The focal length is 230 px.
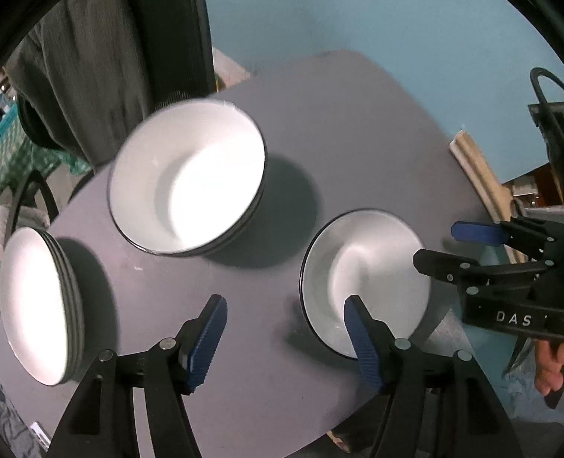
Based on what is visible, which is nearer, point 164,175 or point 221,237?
point 221,237

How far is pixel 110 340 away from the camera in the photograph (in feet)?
0.508

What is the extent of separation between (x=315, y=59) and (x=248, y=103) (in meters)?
0.137

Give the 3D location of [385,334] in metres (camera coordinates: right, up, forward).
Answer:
(0.040, -0.041, 0.075)

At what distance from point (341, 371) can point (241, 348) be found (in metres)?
0.095

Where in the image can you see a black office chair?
(196,44)

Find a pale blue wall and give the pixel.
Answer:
[397, 44]

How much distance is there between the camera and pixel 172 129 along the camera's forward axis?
0.486 feet

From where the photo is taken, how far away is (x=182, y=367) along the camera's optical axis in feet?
0.205

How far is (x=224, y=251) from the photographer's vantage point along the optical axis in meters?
0.189

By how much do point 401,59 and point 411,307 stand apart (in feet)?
1.088

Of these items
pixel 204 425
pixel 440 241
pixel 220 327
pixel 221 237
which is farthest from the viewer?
pixel 440 241

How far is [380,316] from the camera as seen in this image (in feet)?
0.542

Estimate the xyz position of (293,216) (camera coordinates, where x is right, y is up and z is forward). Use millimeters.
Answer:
(10, 11, 203)

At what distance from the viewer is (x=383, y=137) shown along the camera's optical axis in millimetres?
238

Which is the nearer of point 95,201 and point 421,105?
point 95,201

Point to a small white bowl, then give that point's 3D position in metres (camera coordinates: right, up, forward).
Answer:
(375, 271), at (0.080, -0.036, 0.180)

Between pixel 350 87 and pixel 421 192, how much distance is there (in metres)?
0.163

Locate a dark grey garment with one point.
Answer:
[92,63]

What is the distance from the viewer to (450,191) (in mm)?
237

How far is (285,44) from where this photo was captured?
38.5 centimetres
